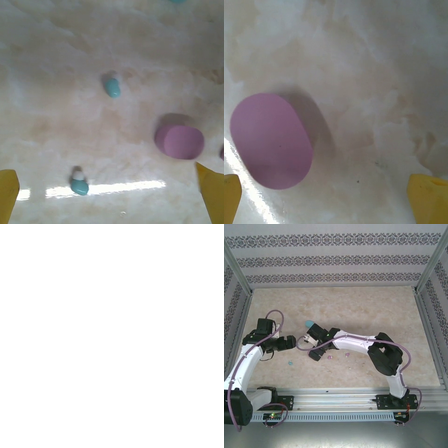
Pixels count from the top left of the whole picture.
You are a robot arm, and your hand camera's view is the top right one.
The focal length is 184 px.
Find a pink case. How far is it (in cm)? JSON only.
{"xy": [271, 140], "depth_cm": 10.7}
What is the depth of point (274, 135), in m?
0.107
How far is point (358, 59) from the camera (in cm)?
13.3
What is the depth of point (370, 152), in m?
0.136
